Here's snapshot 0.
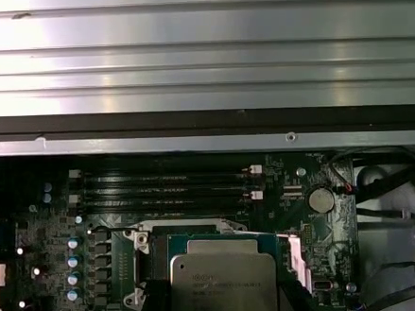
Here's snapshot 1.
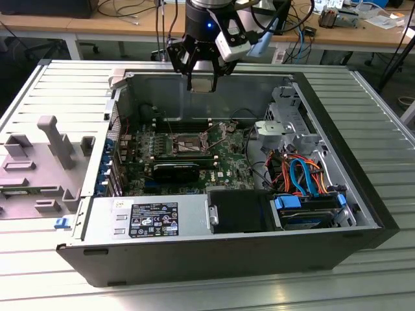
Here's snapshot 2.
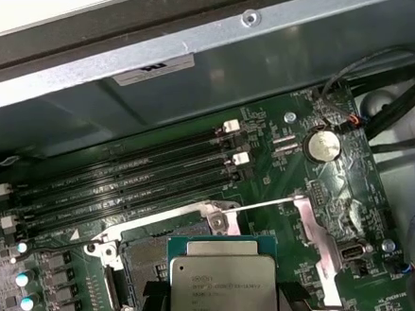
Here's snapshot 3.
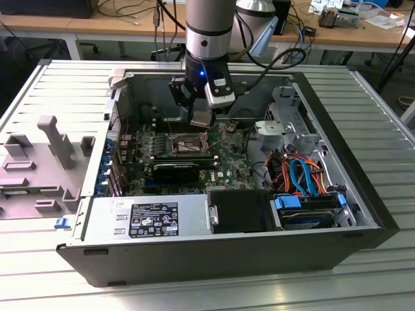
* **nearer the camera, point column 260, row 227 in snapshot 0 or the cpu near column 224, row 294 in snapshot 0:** cpu near column 224, row 294 in snapshot 0
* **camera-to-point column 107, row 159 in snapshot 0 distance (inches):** 12.6
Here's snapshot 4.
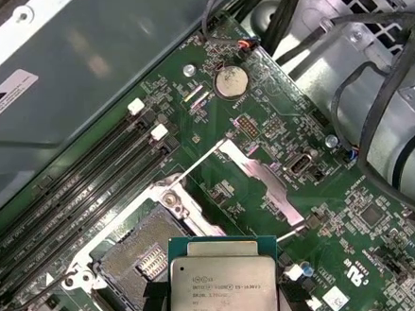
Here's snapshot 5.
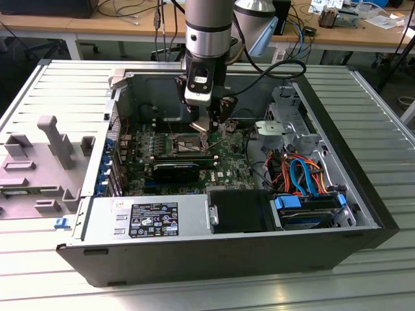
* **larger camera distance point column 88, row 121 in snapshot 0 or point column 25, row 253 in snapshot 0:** point column 25, row 253 in snapshot 0
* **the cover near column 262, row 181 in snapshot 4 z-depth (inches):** 9.4
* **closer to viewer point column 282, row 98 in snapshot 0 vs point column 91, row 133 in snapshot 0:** point column 91, row 133 in snapshot 0
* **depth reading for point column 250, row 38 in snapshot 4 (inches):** 8.8
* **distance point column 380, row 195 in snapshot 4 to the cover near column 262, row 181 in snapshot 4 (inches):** 3.0
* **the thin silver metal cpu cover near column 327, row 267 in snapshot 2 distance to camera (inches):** 7.6
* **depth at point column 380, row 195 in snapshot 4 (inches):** 9.5
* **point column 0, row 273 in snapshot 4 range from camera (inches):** 9.1
